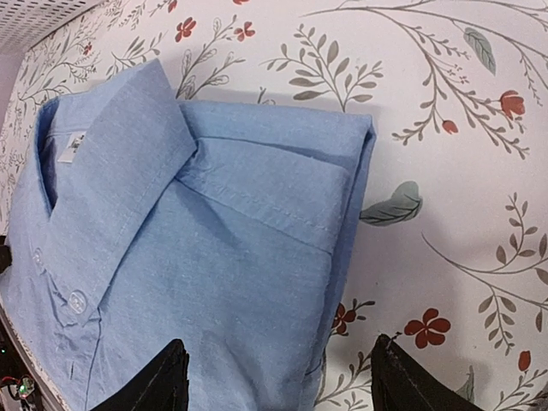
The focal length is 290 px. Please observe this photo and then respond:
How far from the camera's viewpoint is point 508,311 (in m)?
0.081

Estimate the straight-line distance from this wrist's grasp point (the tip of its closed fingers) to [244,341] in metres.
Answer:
0.013

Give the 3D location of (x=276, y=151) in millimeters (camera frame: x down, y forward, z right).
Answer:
(-18, 100, 0)

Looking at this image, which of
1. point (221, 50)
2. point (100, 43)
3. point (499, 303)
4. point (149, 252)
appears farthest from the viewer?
point (100, 43)

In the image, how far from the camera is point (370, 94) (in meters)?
0.107

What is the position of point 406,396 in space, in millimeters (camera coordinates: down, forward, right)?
(53, 63, 36)

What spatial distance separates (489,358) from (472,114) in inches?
3.77

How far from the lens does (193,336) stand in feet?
0.341

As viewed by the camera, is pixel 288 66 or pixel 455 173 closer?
pixel 455 173

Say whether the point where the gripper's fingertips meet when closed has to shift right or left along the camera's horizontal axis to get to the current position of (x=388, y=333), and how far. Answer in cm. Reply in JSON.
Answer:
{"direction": "right", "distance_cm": 4.2}

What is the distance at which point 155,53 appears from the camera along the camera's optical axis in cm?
15.7

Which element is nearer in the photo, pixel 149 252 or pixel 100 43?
pixel 149 252

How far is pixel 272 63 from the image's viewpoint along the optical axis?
124mm

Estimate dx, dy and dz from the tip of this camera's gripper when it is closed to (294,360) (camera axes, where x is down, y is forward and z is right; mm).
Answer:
(2, -1, 5)

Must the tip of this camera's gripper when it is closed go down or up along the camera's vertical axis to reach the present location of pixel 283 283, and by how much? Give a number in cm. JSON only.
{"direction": "up", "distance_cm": 2.6}

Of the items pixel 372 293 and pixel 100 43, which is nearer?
pixel 372 293

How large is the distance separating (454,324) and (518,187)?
0.057 m

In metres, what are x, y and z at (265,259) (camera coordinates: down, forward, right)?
(0.019, 0.096, -0.003)

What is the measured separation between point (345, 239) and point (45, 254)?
16.0cm

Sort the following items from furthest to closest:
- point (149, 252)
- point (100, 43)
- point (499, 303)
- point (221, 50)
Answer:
point (100, 43), point (221, 50), point (149, 252), point (499, 303)

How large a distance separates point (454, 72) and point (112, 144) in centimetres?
14.4

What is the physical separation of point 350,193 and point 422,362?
74mm

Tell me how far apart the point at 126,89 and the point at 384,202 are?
0.380 feet

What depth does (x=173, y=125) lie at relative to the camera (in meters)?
0.110

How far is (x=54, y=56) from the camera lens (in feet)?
0.767

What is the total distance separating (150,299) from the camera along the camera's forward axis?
112 millimetres

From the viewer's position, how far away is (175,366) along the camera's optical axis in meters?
0.081
